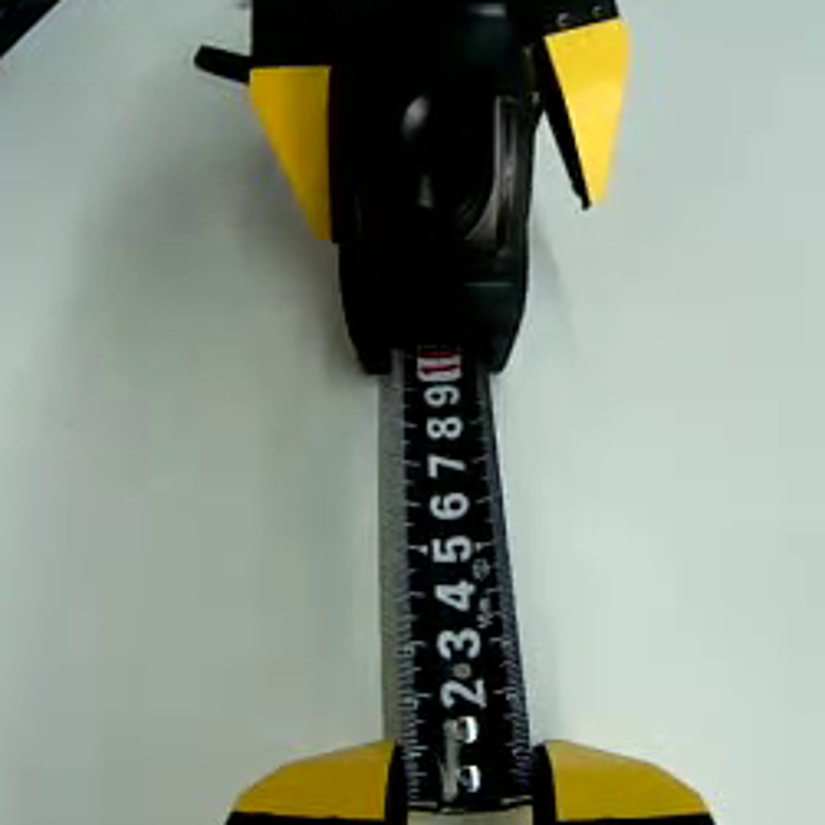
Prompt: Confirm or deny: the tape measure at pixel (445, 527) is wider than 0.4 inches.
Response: yes

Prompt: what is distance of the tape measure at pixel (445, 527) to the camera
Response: 14.0 centimeters

